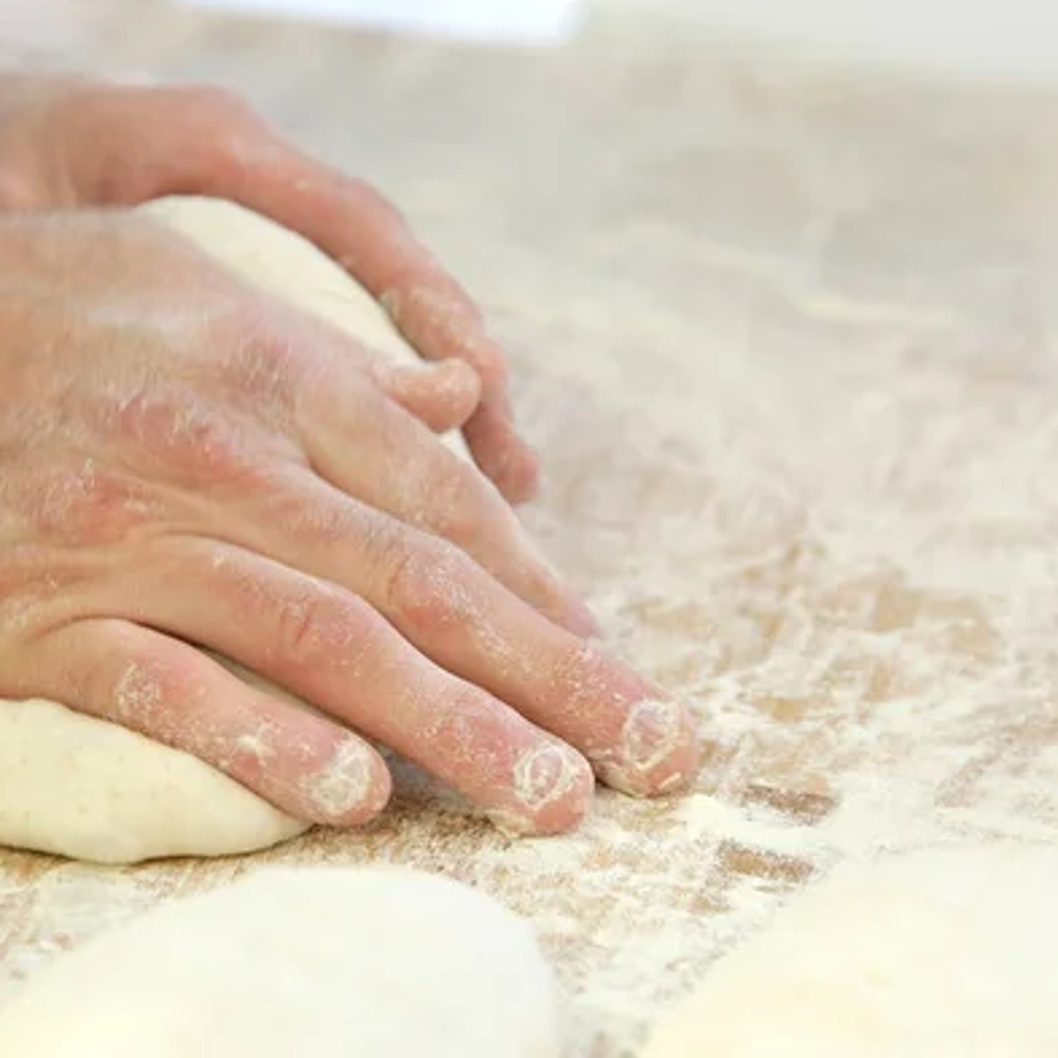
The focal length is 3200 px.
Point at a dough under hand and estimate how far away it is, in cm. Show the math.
Pixel: (68, 747)
Opposite edges: (9, 843), (316, 251)
Apparent size = √((316 − 9)² + (843 − 251)²) = 667 px
Real size ≈ 12.0 cm
Depth = focal length × real size ÷ apparent size = 3200 × 12.0 ÷ 667 = 57.6 cm
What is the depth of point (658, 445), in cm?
73.1
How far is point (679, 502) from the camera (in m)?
0.705
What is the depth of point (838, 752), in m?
0.604
